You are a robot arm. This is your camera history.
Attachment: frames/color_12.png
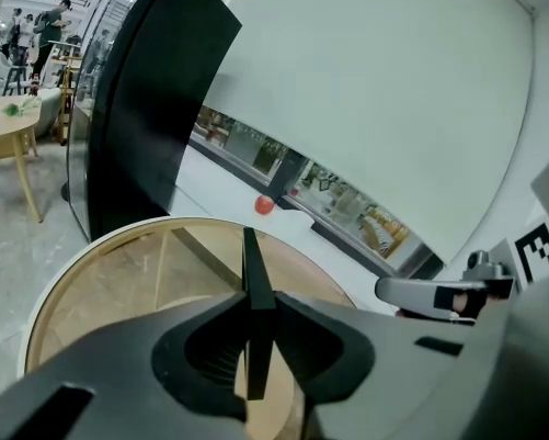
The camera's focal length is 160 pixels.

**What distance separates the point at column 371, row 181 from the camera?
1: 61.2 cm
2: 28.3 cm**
1

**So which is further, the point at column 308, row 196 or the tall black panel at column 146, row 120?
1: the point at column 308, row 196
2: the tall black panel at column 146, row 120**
1

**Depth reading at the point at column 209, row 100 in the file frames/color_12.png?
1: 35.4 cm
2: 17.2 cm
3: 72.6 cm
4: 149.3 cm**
3

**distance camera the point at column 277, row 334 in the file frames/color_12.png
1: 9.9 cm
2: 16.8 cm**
1

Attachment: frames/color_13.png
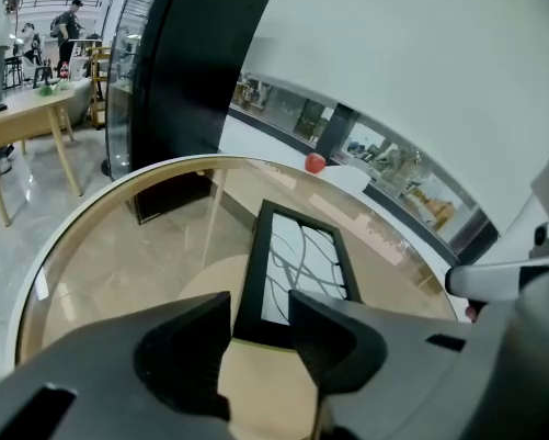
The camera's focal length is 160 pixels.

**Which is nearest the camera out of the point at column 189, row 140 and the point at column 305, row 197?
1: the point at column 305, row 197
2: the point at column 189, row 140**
1

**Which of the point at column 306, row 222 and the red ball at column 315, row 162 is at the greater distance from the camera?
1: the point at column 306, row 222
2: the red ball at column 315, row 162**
2

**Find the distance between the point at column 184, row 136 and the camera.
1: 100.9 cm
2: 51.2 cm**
2

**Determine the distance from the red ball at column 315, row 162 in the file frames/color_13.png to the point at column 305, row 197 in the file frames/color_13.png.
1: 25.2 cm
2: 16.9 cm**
1

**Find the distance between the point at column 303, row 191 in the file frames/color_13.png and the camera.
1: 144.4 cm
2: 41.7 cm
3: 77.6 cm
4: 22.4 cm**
2

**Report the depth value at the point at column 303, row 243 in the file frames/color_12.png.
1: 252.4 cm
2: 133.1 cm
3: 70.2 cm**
3

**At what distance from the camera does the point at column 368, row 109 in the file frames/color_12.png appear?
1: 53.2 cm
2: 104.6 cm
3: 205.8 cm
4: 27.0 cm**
1

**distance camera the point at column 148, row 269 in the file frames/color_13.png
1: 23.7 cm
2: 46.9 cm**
2

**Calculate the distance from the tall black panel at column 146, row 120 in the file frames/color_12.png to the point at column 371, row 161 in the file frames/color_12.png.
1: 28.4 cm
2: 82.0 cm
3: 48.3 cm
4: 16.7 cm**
2

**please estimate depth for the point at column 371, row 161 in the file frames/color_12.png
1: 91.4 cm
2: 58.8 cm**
2

